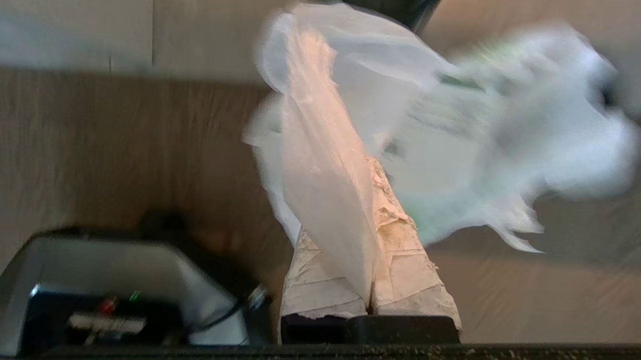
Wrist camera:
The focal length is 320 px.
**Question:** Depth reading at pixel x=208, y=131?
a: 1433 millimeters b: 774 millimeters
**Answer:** b

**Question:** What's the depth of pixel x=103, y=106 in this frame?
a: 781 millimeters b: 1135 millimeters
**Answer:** a

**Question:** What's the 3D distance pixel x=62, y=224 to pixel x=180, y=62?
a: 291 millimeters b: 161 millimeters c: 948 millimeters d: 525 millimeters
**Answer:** d

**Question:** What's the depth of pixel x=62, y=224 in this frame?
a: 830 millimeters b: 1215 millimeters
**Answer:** a

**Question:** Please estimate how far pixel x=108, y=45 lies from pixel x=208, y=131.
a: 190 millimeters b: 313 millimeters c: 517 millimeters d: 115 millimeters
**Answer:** b

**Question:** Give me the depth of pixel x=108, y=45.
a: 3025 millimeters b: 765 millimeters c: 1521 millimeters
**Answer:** b

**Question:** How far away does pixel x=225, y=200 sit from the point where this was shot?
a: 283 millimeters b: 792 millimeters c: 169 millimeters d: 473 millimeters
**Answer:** b

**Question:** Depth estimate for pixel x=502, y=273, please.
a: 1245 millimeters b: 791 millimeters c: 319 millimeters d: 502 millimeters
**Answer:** b

